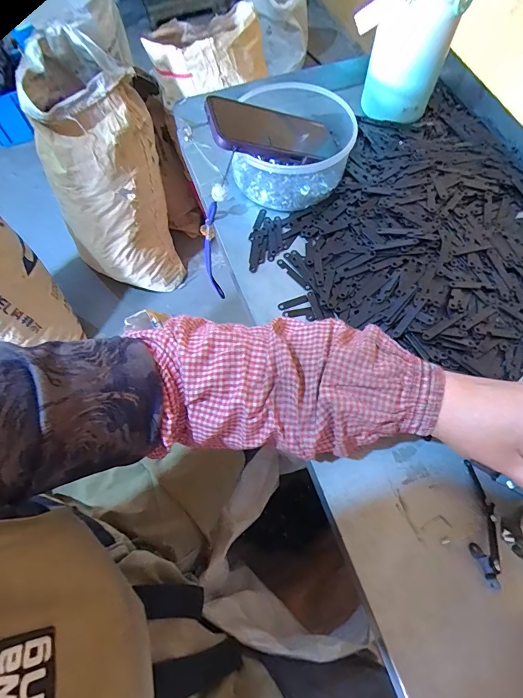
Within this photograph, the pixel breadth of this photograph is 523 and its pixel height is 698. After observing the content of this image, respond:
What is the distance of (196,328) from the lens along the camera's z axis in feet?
1.122

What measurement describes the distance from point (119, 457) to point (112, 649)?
0.406 ft

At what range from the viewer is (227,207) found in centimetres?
47.4

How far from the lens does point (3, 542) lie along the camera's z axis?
217 millimetres

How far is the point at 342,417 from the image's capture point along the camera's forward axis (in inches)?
11.30

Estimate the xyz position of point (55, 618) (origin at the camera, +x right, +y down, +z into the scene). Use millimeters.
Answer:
(-124, 163, 233)

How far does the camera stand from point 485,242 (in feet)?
1.407

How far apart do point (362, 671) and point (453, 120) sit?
0.721 metres

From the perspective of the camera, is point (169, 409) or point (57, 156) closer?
point (169, 409)

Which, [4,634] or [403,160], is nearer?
[4,634]

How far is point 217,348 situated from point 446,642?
284mm

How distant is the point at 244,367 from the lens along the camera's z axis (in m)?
0.311

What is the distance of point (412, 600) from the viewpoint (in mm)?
299

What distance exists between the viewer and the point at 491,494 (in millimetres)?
331

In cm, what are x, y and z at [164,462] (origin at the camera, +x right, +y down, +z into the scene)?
(-12.5, 14.7, 49.9)

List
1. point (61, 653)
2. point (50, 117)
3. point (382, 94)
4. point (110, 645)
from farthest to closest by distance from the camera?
1. point (50, 117)
2. point (382, 94)
3. point (110, 645)
4. point (61, 653)

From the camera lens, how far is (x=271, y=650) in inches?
19.74

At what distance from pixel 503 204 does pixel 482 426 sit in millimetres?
322

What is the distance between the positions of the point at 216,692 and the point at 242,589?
16.3cm

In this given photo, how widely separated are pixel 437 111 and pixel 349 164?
0.176 meters

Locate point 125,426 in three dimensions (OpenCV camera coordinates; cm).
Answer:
(-9.9, 5.6, 28.1)

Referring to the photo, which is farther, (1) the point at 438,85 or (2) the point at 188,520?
(1) the point at 438,85

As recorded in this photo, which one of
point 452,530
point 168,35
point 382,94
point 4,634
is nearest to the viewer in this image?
point 4,634
